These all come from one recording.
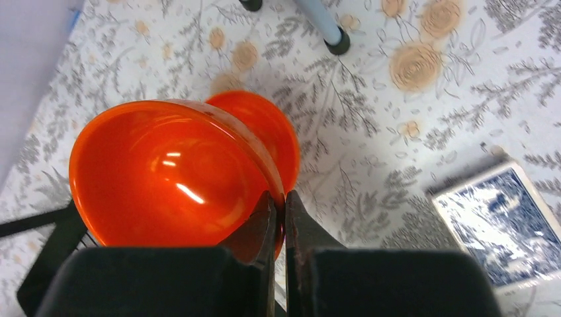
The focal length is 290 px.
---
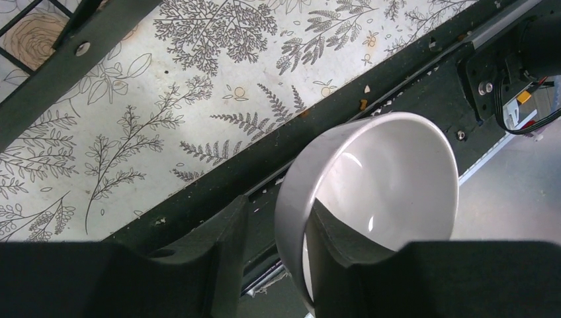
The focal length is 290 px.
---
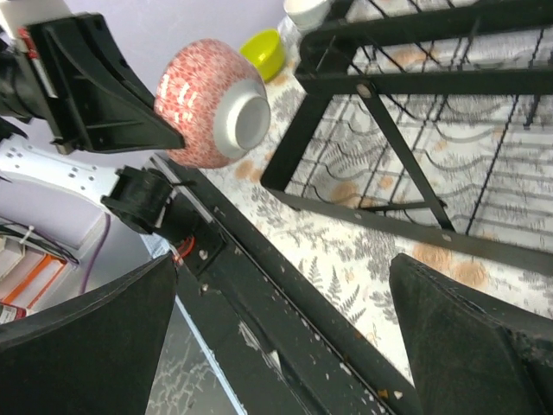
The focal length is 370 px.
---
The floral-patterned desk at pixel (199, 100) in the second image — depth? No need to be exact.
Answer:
20 cm
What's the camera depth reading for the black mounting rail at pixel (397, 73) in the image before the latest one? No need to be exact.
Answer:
27 cm
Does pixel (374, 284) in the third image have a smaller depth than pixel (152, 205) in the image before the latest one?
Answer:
No
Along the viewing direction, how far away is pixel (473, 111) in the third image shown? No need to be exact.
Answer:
44 cm
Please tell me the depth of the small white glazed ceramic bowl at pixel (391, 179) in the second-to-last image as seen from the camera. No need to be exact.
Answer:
18 cm
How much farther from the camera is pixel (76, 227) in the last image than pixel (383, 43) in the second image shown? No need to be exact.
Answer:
61 cm
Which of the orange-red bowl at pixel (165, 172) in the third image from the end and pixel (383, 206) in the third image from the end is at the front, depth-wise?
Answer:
The orange-red bowl at pixel (165, 172) in the third image from the end
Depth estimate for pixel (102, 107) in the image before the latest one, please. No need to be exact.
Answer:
18 cm
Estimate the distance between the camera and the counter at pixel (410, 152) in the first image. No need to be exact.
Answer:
25 cm
